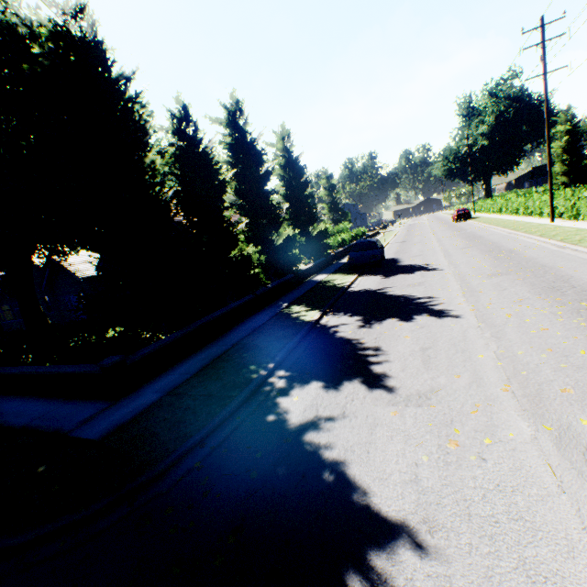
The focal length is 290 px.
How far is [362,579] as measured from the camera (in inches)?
95.7

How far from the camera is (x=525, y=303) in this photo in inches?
292

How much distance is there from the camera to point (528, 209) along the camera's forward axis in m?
25.2

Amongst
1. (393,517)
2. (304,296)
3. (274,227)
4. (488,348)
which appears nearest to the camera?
(393,517)

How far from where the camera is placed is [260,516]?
319cm

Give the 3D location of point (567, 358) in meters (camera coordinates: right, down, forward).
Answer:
(4.47, 1.06, 4.80)

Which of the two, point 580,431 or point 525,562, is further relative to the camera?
point 580,431

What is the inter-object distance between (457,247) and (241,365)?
1699cm

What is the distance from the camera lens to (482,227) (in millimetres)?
27047

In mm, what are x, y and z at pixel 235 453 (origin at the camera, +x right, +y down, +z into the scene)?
(-846, 2326, 4266)

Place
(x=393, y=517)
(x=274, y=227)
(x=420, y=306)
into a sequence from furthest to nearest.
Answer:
1. (x=274, y=227)
2. (x=420, y=306)
3. (x=393, y=517)

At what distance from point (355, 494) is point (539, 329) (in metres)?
5.28

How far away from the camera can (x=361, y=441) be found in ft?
13.1

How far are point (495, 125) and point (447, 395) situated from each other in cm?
6929

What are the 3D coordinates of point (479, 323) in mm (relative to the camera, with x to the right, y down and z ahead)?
(4318, 693, 6824)

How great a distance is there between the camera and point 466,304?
8.26 meters

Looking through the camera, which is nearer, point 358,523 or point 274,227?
point 358,523

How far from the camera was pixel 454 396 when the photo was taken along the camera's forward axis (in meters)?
4.46

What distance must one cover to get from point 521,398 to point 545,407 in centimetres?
28

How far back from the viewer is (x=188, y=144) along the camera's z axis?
1249 centimetres

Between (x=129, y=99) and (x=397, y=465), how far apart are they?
33.8 feet

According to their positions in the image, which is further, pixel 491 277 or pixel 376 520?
pixel 491 277

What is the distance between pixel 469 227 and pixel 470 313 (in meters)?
26.9
